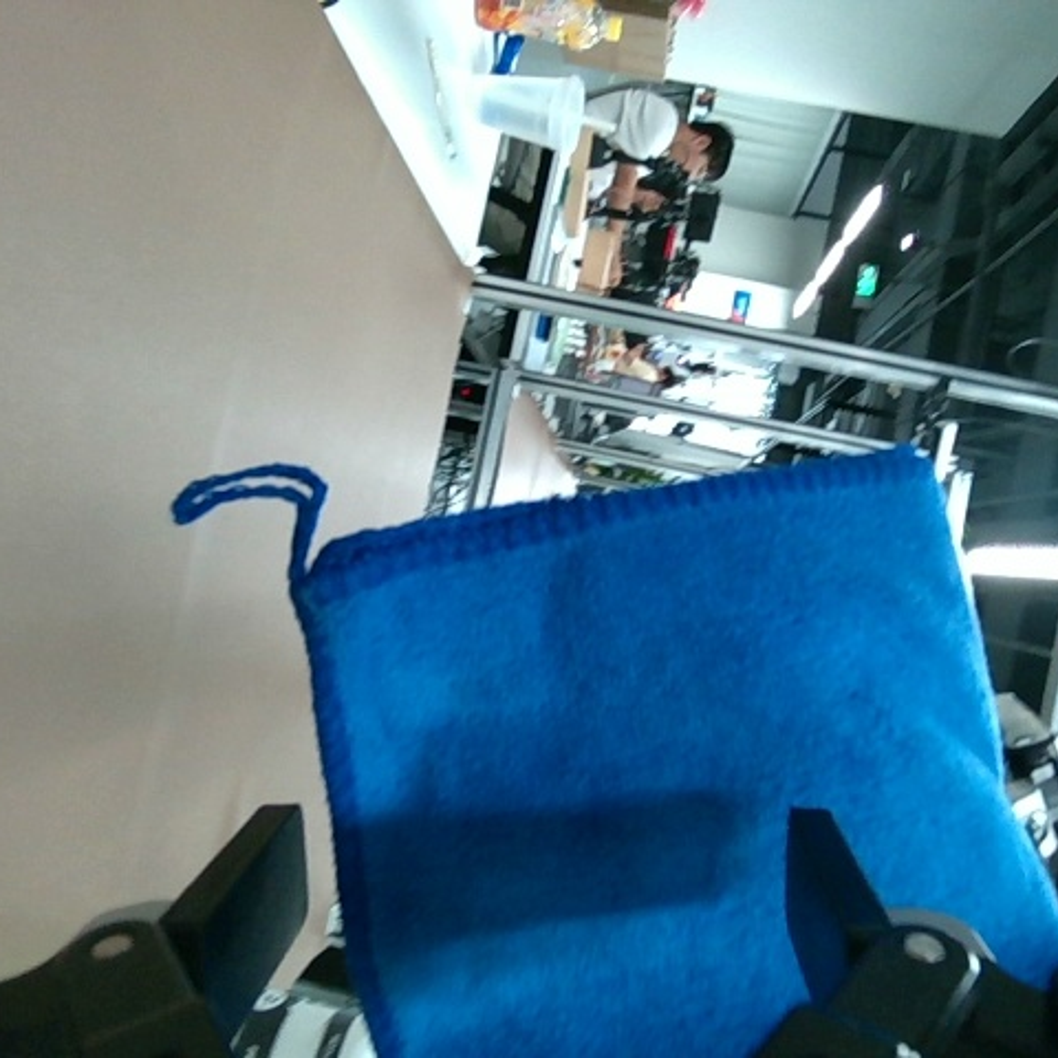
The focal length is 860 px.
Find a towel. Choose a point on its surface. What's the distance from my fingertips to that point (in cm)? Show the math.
Where the fingertips would meet: pixel (546, 861), depth ≈ 16.4 cm
Towel: pixel (638, 706), depth ≈ 16.9 cm
Ahead = object depth - fingertip depth = 16.9 - 16.4 = 0.5 cm
Right of the fingertips ≈ 1.8 cm
Down from the fingertips ≈ -2.9 cm
Distance = √(ahead² + right² + down²) = √(0.5² + 1.8² + (-2.9)²) = 3.4 cm
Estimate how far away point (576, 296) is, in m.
1.398
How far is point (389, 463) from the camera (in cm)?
126.6
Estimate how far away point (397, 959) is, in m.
0.153
